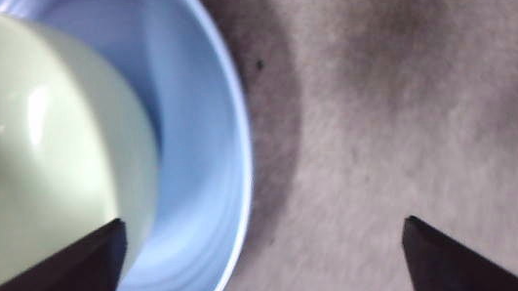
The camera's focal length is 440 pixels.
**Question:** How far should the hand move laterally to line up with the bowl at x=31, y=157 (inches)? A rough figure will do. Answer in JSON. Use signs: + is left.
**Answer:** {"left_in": 5}

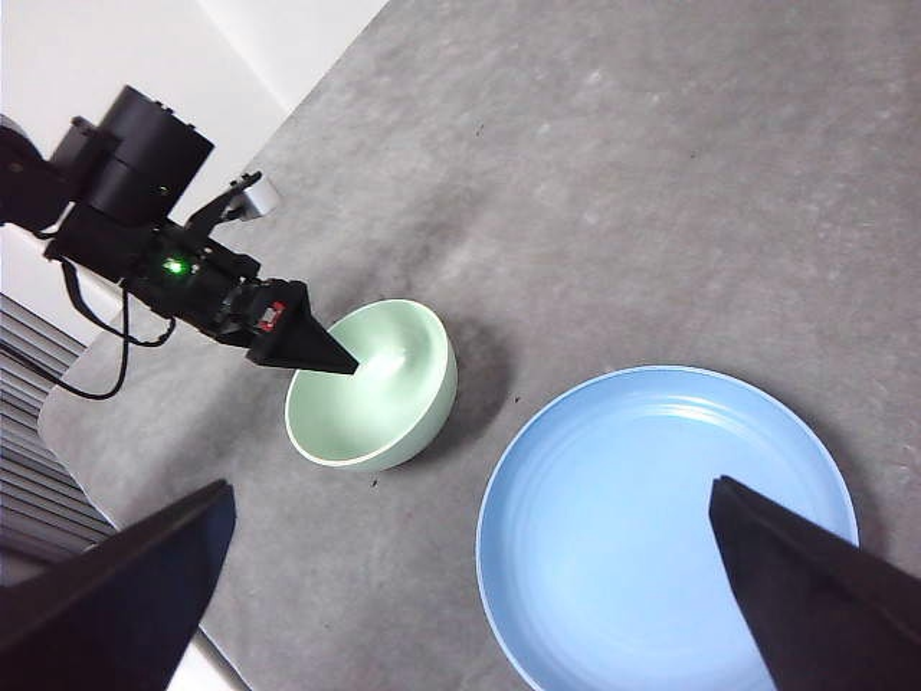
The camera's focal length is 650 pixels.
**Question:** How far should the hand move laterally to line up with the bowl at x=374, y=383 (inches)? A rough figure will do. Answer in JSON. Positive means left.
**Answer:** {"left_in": 3}

